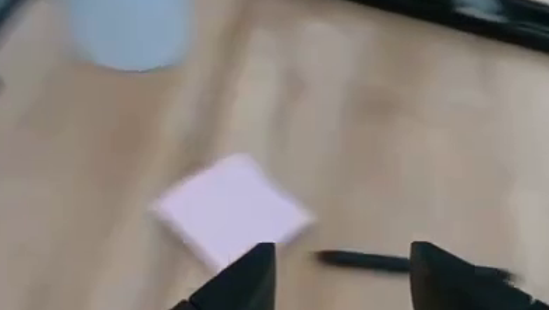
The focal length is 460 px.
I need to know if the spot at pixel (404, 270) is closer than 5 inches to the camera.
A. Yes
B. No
B. No

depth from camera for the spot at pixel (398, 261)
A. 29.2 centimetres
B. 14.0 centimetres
A. 29.2 centimetres

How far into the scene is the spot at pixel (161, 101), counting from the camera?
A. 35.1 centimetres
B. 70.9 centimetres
A. 35.1 centimetres

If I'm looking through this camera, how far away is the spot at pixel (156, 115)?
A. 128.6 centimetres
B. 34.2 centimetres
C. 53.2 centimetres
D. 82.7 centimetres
B. 34.2 centimetres

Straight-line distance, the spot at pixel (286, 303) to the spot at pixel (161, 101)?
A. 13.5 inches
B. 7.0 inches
B. 7.0 inches

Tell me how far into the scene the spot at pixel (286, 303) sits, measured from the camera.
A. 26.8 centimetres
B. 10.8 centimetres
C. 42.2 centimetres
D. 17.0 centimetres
A. 26.8 centimetres

